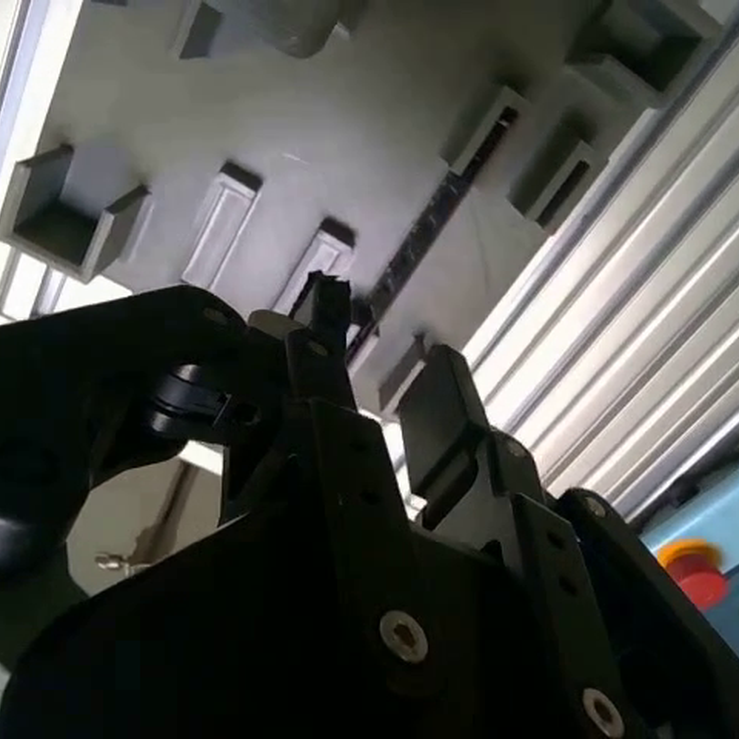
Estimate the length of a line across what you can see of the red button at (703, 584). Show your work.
True span ~ 2.9 cm
Endpoints: (678, 556), (718, 600)
Span in the image = sqrt((718 - 678)**2 + (600 - 556)**2) = 59 px
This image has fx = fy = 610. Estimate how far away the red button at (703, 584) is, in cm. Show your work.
Depth = focal length * true span / span in the image = 610 * 2.9 / 59 = 30.0 cm
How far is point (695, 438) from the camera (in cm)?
33.1
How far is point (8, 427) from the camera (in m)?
0.07
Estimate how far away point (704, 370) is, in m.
0.31
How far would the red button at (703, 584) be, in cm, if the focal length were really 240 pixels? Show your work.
Depth = focal length * true span / span in the image = 240 * 2.9 / 59 = 11.8 cm
